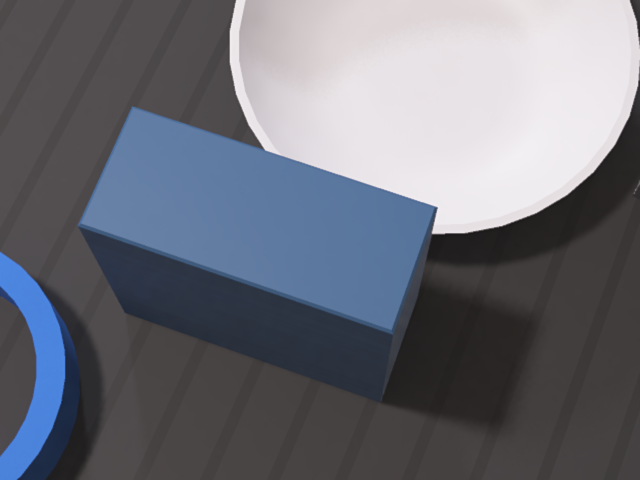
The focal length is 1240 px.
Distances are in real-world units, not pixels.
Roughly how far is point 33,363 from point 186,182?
106 mm

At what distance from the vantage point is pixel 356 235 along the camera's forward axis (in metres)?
0.331

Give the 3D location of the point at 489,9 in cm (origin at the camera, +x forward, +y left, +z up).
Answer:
(44.5, -6.1, 8.3)

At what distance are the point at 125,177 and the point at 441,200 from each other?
0.393ft

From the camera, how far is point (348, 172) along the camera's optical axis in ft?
1.366

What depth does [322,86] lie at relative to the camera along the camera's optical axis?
43.4 centimetres

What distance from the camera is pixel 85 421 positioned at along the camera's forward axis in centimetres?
39.8

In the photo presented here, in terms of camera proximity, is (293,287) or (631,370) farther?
(631,370)

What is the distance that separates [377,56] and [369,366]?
128 mm

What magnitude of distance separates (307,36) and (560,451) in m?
0.167

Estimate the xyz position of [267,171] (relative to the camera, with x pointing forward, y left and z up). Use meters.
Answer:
(0.337, 0.014, 0.019)

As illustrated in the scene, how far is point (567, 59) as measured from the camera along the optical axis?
1.415ft

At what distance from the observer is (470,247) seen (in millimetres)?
418

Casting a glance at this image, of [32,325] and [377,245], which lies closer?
[377,245]

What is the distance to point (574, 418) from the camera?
1.305 feet

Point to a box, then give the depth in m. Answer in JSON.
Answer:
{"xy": [258, 251], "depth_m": 0.329}

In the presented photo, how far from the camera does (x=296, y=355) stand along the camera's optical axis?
0.380 meters

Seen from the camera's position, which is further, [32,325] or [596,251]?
[596,251]
